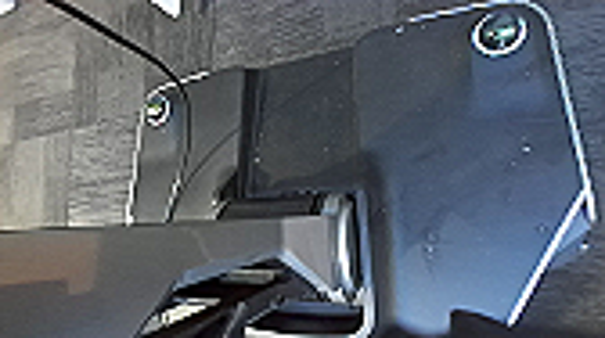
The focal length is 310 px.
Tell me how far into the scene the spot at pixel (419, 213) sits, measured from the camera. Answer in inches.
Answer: 14.9 in
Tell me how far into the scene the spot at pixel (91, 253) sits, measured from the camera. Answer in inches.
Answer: 4.5 in
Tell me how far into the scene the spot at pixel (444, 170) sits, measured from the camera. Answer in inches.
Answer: 14.9 in
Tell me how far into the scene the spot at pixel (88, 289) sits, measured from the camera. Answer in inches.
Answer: 4.4 in
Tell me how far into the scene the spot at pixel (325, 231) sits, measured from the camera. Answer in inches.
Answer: 12.1 in
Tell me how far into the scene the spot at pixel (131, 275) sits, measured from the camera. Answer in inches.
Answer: 5.0 in
